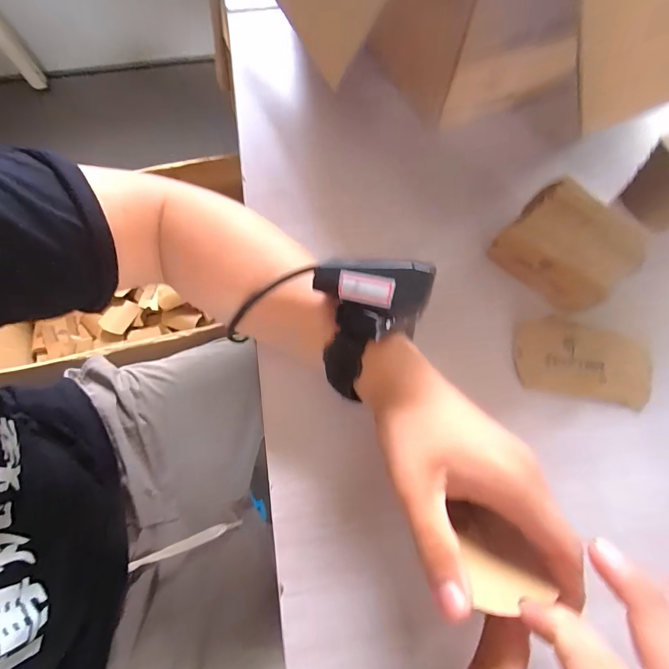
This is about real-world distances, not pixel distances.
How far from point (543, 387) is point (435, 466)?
0.155m

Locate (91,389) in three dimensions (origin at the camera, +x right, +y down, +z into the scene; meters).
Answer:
(-0.318, 0.072, 0.443)

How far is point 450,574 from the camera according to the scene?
0.518 ft

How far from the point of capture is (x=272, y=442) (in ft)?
0.880

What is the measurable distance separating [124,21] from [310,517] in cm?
192.7

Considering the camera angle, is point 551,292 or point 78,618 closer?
point 551,292

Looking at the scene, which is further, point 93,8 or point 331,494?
point 93,8

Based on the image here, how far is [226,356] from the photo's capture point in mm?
482

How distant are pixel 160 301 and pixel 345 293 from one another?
0.680 meters

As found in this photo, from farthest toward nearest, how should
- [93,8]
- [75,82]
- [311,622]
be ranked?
[75,82] > [93,8] > [311,622]

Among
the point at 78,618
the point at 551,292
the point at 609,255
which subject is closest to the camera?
the point at 609,255

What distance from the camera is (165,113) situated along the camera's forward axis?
1.718 m

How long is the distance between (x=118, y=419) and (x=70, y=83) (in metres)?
1.927

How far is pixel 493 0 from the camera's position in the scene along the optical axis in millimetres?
276

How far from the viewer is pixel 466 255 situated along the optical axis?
1.091ft

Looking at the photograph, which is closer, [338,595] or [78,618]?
[338,595]

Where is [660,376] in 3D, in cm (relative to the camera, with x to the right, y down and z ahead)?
(27.1, 3.5, 28.1)

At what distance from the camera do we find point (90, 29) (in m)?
1.363

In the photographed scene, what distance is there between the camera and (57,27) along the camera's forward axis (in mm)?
1354

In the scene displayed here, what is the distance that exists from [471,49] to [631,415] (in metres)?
0.345

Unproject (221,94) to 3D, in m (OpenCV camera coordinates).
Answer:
(-0.547, -1.160, 1.634)

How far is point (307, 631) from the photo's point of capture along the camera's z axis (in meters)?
0.228

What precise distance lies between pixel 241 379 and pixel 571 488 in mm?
379
